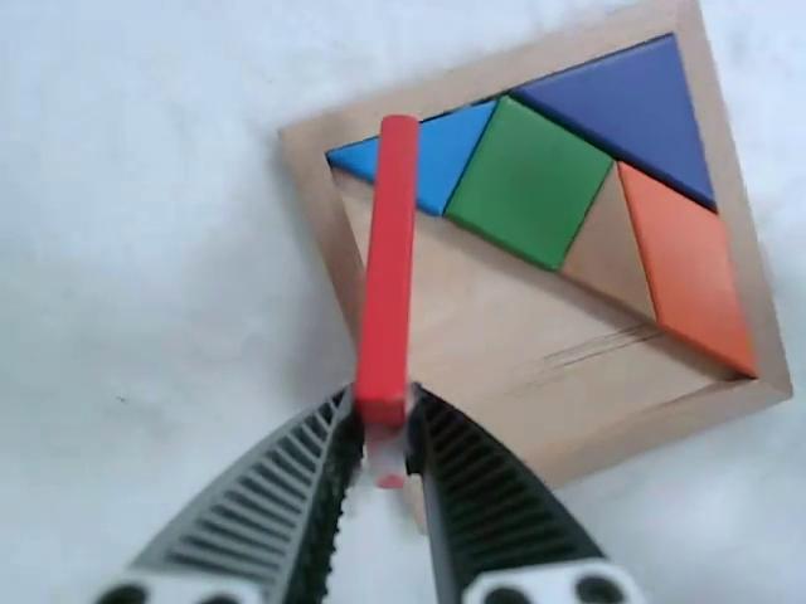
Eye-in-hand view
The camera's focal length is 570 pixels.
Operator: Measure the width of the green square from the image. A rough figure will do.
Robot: 3 cm
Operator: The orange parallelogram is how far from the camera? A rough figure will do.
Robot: 15 cm
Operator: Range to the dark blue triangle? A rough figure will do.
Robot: 14 cm
